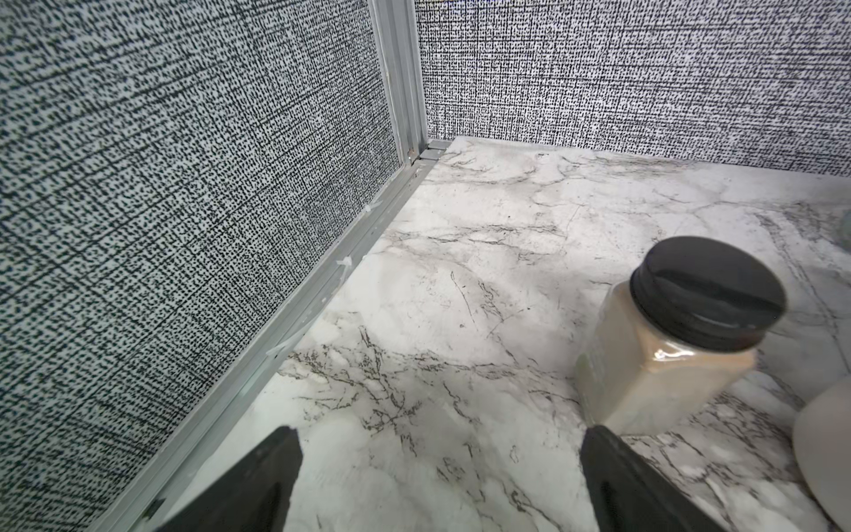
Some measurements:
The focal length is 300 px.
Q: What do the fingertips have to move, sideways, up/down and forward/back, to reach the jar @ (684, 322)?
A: 85 mm to the right; 28 mm up; 21 mm forward
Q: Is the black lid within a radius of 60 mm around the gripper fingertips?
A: no
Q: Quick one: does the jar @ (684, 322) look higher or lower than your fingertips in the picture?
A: higher
